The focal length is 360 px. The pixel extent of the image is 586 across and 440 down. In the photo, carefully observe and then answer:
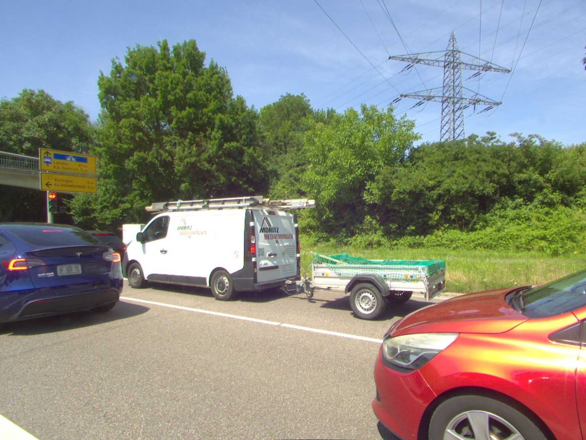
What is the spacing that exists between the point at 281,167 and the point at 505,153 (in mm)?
16604

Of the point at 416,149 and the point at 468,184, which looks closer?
the point at 468,184

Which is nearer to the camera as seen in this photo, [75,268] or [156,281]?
[75,268]

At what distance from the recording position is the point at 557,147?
16820mm

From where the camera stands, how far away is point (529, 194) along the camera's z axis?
682 inches

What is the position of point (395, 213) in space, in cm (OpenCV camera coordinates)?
(536, -32, 1856)

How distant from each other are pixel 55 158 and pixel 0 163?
17178 mm

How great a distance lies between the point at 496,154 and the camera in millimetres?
18114

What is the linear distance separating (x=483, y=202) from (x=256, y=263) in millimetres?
16004

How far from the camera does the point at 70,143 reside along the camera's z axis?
120 ft

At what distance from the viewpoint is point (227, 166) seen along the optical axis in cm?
2422

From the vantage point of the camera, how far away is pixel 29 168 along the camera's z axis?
110 feet

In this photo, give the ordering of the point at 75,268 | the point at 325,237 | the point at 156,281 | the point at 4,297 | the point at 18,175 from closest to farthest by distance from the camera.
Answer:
the point at 4,297
the point at 75,268
the point at 156,281
the point at 325,237
the point at 18,175

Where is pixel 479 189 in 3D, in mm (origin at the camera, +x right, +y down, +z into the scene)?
(8698, -1362, 16325)

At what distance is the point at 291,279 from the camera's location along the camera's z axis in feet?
25.6

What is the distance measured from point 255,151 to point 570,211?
19353mm

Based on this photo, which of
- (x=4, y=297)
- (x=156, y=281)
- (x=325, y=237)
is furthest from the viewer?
(x=325, y=237)

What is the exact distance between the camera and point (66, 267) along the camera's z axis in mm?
5575

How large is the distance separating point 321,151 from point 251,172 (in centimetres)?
715

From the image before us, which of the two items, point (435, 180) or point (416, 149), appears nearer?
point (435, 180)

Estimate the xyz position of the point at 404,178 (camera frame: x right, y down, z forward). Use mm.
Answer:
(5624, -2042, 17901)

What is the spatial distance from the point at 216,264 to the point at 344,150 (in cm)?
1204

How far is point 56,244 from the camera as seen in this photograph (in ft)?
18.3
